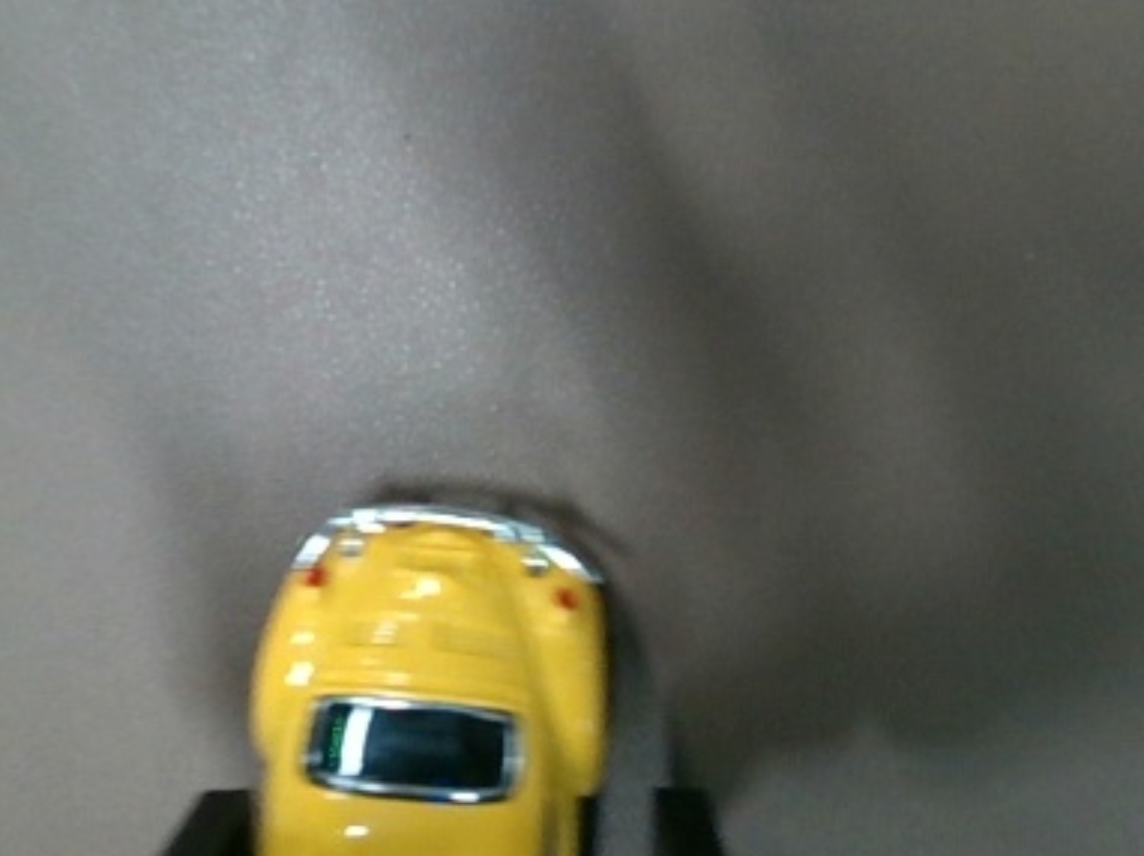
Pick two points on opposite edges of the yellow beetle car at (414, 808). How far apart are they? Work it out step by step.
Real size: about 3.8 cm
Endpoints: (263, 807), (583, 811)
Size in the image = sqrt((583 - 263)^2 + (811 - 807)^2) = 320 px
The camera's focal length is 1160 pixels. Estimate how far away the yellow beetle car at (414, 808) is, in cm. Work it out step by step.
Distance = focal length * real size / size in the image = 1160 * 3.8 / 320 = 13.8 cm
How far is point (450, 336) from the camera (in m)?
0.15
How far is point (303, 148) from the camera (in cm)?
15.2
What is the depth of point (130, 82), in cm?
15.3
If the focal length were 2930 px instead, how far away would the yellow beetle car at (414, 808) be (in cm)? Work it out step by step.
Distance = focal length * real size / size in the image = 2930 * 3.8 / 320 = 34.8 cm
